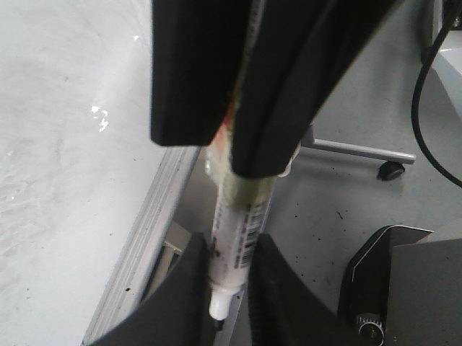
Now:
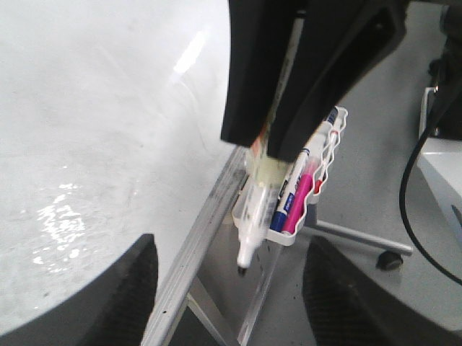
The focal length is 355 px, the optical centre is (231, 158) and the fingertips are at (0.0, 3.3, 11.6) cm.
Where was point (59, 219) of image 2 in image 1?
out of view
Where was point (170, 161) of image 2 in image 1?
[111, 96]
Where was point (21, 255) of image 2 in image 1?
out of view
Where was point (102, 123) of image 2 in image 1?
[1, 51]
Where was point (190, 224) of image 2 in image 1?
[151, 176]
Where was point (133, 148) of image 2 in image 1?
[54, 83]
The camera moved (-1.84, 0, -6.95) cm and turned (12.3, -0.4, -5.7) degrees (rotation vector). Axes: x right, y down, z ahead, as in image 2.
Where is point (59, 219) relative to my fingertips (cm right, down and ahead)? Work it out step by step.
Same point in image 1: out of view, so can't triangulate
Depth by eye ≈ 23.1 cm
Right of the camera = (x − centre x) × depth / focal length = (59 − 231) × 23.1 / 355 = -11.2 cm
Down from the camera = (y − centre y) × depth / focal length = (219 − 158) × 23.1 / 355 = 4.0 cm
Offset = (right, down, depth) − fingertips = (-11.2, 4.0, 23.1) − (0.0, 3.3, 11.6) = (-11.2, 0.7, 11.5) cm
Between the fingers? no
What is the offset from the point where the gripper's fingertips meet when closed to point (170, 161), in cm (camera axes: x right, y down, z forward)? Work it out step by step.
Same point in image 1: (111, 96)
Lens distortion: small
Without the rotation = (111, 96) rotated by (-12.3, 0.4, 5.7) degrees = (119, 162)
Disparity in x = 119 − 170 = -51 px
Pixels from centre = 119 − 231 = -112 px
Depth = (focal length × move right − pixels from centre × move ahead) / disparity = (355 × (-1.84) − (-112) × (-6.95)) / (-51) = (-653.2 − 778.4) / (-51) = -1431.6 / (-51) = 28.1 cm
Right of the camera = (x − centre x) × depth / focal length = (170 − 231) × 28.1 / 355 = -4.8 cm
Down from the camera = (y − centre y) × depth / focal length = (161 − 158) × 28.1 / 355 = 0.2 cm
Offset = (right, down, depth) − fingertips = (-4.8, 0.2, 28.1) − (0.0, 3.3, 11.6) = (-4.8, -3.1, 16.5) cm
Between the fingers? no
